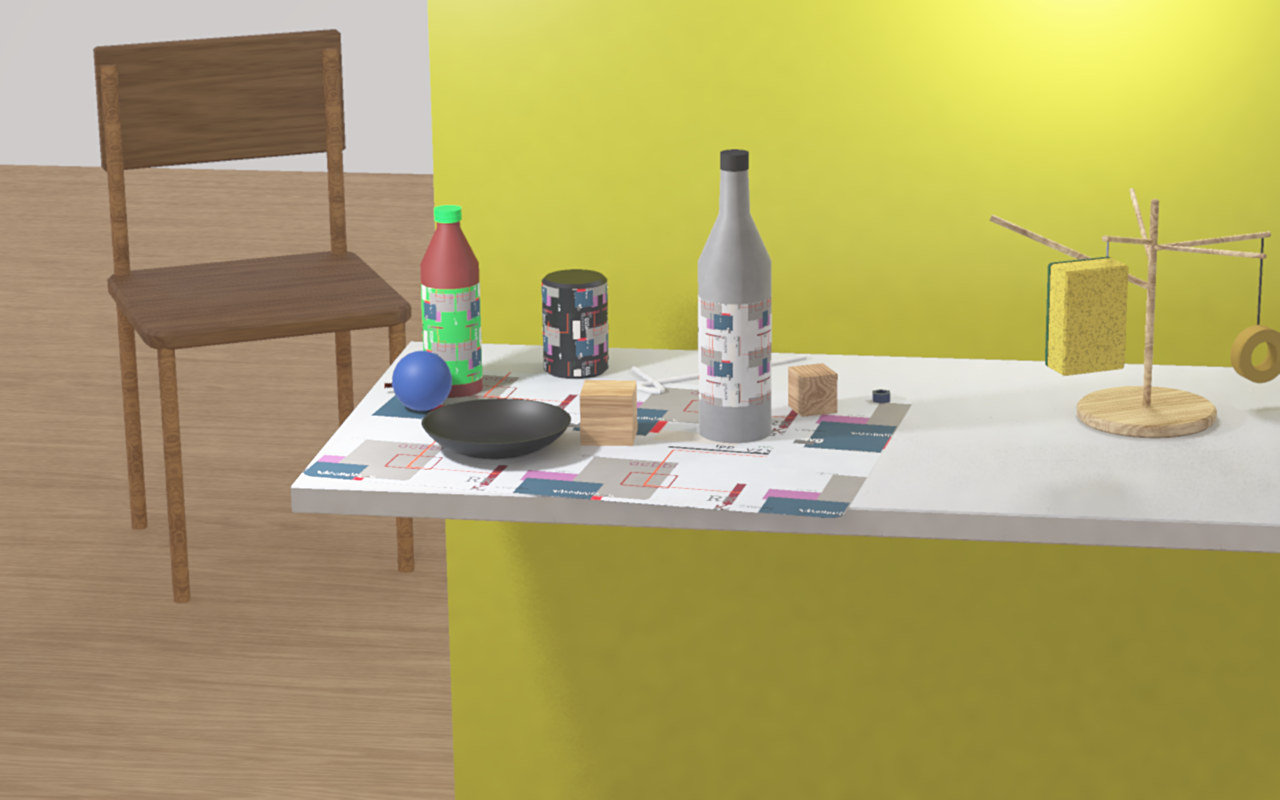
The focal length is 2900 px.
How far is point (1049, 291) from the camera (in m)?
2.913
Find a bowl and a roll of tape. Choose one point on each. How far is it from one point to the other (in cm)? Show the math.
Bowl: pixel (496, 427), depth: about 305.5 cm
Roll of tape: pixel (1246, 349), depth: about 308.2 cm
Offset in the image plane: about 80.1 cm
Depth offset = 308.2 - 305.5 = 2.7 cm
Total distance = sqrt(offset in the image plane^2 + depth offset^2) = sqrt(80.1^2 + 2.7^2) = 80.1 cm
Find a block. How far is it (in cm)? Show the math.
Location: (812, 389)
Edges: (813, 364), (813, 415)
Apparent span = 415 - 364 = 51 px
Physical span: about 5.5 cm
Depth = focal length * physical span / apparent span = 2900 * 5.5 / 51 = 312.7 cm
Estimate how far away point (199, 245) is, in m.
7.006
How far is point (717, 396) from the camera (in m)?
3.006
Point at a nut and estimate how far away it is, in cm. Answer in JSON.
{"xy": [881, 396], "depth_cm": 313.8}
